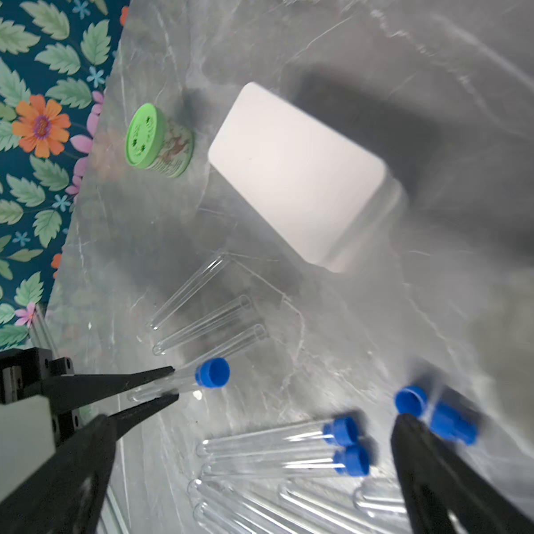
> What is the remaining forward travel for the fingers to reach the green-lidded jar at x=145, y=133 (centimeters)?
29.7
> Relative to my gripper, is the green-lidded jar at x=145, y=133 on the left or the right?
left
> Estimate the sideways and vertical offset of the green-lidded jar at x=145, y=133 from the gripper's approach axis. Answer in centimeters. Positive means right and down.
[-11.4, -5.7]
